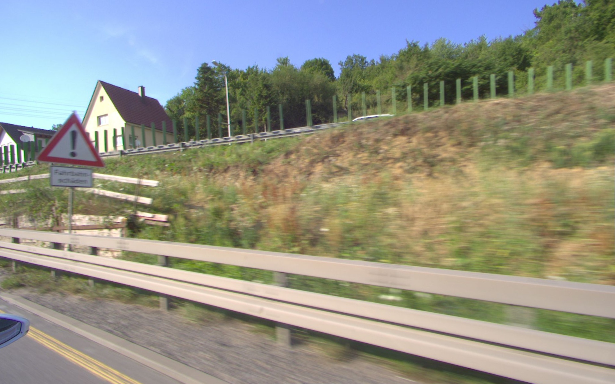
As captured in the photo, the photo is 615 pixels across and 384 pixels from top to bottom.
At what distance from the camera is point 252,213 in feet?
25.3

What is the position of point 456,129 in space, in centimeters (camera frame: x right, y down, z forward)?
(463, -205, 976)

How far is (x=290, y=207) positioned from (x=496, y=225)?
12.8 ft

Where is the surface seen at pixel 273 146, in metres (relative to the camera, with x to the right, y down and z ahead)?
(-1.53, -2.18, 13.88)

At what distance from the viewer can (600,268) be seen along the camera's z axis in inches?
159

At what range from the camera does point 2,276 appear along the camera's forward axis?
658 centimetres

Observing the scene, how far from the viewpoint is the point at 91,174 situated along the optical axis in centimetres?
666

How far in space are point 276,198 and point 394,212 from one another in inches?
105

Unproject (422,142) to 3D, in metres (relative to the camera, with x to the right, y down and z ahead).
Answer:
(3.74, -1.72, 10.21)

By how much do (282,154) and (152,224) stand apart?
5.82 m

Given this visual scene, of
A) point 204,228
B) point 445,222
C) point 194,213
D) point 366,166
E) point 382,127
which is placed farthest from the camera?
point 382,127

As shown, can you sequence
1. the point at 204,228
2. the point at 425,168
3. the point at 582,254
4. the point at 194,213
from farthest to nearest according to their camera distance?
the point at 425,168
the point at 194,213
the point at 204,228
the point at 582,254

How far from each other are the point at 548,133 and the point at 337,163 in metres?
6.17

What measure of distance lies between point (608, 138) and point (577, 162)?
2.58 ft

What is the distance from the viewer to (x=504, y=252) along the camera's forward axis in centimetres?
480

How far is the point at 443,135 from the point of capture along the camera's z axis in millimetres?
10003

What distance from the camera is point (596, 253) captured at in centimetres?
429

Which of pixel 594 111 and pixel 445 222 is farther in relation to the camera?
pixel 594 111

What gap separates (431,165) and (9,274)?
1063 cm

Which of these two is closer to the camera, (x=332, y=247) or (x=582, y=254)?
(x=582, y=254)

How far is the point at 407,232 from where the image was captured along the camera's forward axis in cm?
536

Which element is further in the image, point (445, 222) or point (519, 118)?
point (519, 118)

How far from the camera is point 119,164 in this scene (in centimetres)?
1660
